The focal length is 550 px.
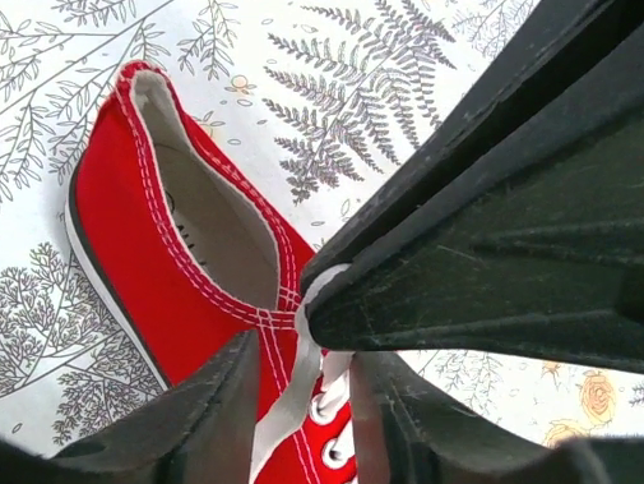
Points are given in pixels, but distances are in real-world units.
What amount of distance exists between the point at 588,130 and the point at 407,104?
234 millimetres

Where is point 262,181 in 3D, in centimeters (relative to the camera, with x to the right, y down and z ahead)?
(-2.8, -2.7, 25.4)

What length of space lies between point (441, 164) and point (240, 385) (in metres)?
0.06

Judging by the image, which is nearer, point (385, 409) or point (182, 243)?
point (385, 409)

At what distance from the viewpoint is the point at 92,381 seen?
20.0cm

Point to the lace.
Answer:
(277, 419)

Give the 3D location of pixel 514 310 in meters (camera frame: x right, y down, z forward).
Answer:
(0.035, 0.013, 0.101)

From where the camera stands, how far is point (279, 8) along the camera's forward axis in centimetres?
28.8

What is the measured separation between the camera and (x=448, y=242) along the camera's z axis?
3.52 inches

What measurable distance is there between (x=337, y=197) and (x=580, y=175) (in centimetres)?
18.9

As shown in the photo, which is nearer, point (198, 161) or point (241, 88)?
point (198, 161)

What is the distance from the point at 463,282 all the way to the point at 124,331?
0.15 meters

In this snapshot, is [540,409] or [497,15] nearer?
[540,409]

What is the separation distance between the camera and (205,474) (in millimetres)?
67

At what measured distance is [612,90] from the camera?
3.06 inches

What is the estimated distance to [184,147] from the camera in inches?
6.93

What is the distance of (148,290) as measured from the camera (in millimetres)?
175

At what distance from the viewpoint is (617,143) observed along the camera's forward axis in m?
0.08
